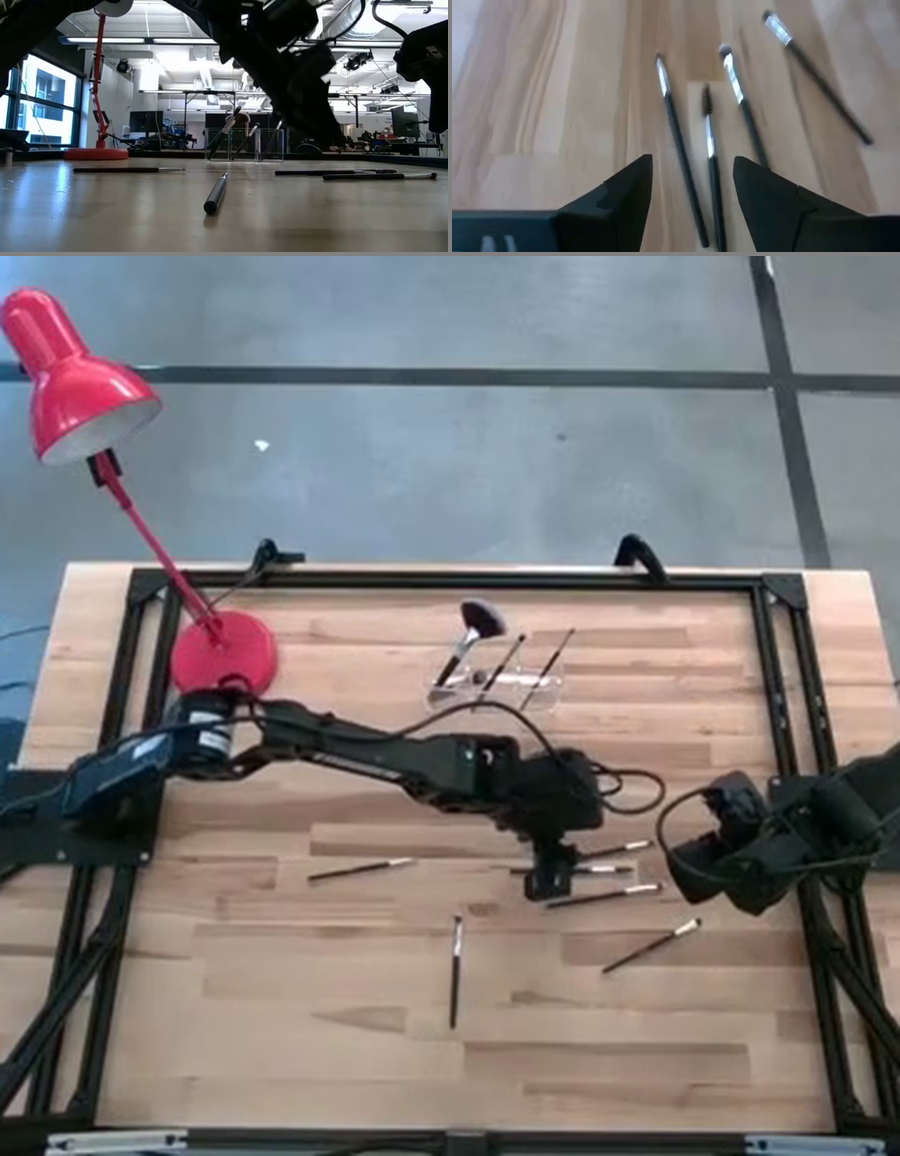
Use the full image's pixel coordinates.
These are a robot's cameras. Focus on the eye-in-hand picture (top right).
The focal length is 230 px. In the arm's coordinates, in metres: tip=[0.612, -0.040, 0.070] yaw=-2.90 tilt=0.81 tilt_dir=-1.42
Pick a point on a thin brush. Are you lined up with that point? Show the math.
Thin brush: pixel (679, 148)
Spot straight below the gripper: (686, 186)
Offset right in the picture: about -0.005 m
Offset up in the picture: about 0.026 m
Picture right, in the arm's axes = (cos(yaw), sin(yaw)) = (cos(-2.90), sin(-2.90)) = (-0.971, -0.239)
Picture up, in the arm's axes = (-sin(yaw), cos(yaw)) = (0.239, -0.971)
Move = offset right * picture right + offset up * picture up = -0.005 * (-0.971, -0.239) + 0.026 * (0.239, -0.971) = (0.011, -0.024) m
Target = tip + move = (0.612, -0.040) + (0.011, -0.024) = (0.623, -0.064) m
Distance to move = sqrt(0.011^2 + (-0.024)^2) = 0.026 m
Lined up (within 0.02 m)? 0.026 >= 0.02, so no
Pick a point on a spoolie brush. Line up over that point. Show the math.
Spoolie brush: pixel (711, 161)
Spot straight below the gripper: (686, 186)
Offset right in the picture: about 0.017 m
Offset up in the picture: about 0.018 m
Picture right, in the arm's axes = (cos(yaw), sin(yaw)) = (cos(-2.90), sin(-2.90)) = (-0.971, -0.239)
Picture up, in the arm's axes = (-sin(yaw), cos(yaw)) = (0.239, -0.971)
Move = offset right * picture right + offset up * picture up = 0.017 * (-0.971, -0.239) + 0.018 * (0.239, -0.971) = (-0.012, -0.022) m
Target = tip + move = (0.612, -0.040) + (-0.012, -0.022) = (0.600, -0.062) m
Distance to move = sqrt((-0.012)^2 + (-0.022)^2) = 0.025 m
Lined up already (within 0.02 m)? 0.025 >= 0.02, so no
